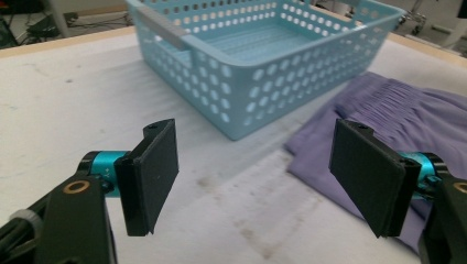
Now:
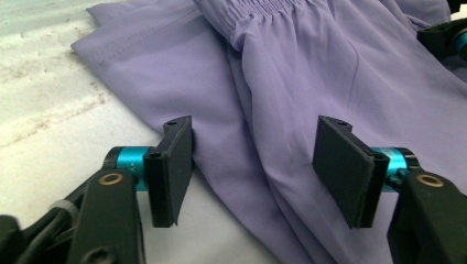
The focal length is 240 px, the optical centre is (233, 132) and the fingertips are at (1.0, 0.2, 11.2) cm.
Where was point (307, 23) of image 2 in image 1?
[415, 134]
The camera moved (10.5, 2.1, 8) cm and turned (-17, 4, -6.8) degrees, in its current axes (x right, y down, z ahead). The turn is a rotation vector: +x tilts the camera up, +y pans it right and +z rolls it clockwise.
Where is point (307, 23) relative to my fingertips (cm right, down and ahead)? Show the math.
Same point in image 1: (415, 134)
Lens distortion: small
With the camera's turn undone = (415, 134) rotated by (17, -4, 6.8) degrees = (397, 83)
Disparity in x = 397 - 307 = 90 px
Pixels from centre = 397 - 233 = 164 px
Depth = (focal length * move right - pixels from centre * move ahead) / disparity = (240 * 10.5 - 164 * 8) / 90 = (2520 - 1312) / 90 = 1208 / 90 = 13.4 cm
Right of the camera = (x - centre x) * depth / focal length = (307 - 233) * 13.4 / 240 = 4.1 cm
Down from the camera = (y - centre y) * depth / focal length = (23 - 132) * 13.4 / 240 = -6.1 cm
From the fingertips = (right, down, depth) - fingertips = (4.1, -6.1, 13.4) - (1.0, 0.2, 11.2) = (3.1, -6.3, 2.2) cm
Would the fingertips close on that exact spot? no
